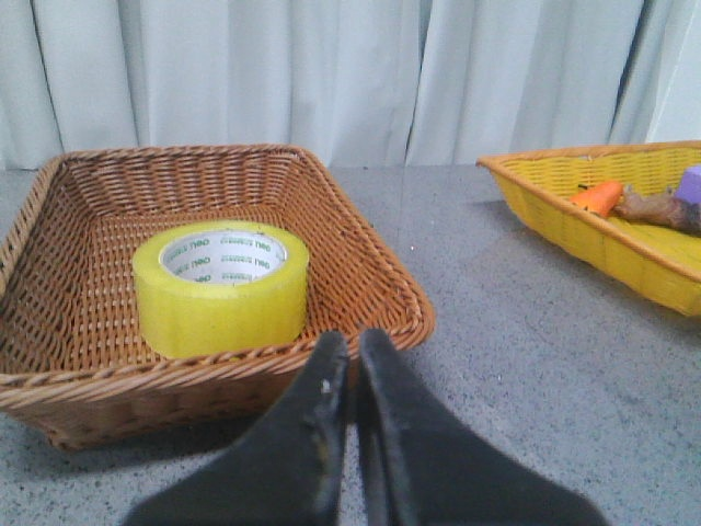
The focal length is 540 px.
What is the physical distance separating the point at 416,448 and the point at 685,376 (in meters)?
0.398

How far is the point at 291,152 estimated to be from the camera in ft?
1.819

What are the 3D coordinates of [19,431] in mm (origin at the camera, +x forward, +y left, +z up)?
(297, 181, -103)

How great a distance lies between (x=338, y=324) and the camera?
0.379m

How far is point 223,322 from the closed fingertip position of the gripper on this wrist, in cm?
21.3

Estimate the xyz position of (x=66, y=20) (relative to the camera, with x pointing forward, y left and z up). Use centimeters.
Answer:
(56.5, 29.5, 22.9)

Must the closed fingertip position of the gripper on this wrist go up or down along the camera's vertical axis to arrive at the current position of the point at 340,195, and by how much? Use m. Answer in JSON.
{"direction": "up", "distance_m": 0.072}

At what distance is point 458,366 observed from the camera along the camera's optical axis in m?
0.375

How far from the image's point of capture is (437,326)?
416 millimetres

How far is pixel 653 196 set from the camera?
0.610m

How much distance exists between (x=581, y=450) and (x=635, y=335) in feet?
0.485

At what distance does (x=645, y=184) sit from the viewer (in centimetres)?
66.2

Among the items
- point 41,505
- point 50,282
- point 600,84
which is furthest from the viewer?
point 600,84

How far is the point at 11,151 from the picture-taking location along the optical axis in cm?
61.8

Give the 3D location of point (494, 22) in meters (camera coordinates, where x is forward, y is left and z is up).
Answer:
(0.722, -0.190, 0.290)

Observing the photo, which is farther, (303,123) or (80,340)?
(303,123)

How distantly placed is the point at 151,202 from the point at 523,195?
14.32 inches

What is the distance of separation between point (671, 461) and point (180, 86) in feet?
1.922

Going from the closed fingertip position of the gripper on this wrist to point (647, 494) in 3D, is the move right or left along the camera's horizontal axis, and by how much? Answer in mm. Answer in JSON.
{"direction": "right", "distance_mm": 159}

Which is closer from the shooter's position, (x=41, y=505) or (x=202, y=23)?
(x=41, y=505)

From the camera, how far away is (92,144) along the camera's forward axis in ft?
2.096

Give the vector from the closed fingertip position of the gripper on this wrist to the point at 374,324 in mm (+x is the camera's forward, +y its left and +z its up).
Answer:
(230, -15, -21)

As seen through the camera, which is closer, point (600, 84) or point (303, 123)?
point (303, 123)

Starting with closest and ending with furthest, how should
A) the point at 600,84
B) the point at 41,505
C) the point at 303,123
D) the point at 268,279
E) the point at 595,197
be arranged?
1. the point at 41,505
2. the point at 268,279
3. the point at 595,197
4. the point at 303,123
5. the point at 600,84

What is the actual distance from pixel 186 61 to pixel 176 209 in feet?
0.643

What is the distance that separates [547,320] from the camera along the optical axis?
1.426 feet

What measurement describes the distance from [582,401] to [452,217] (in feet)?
0.950
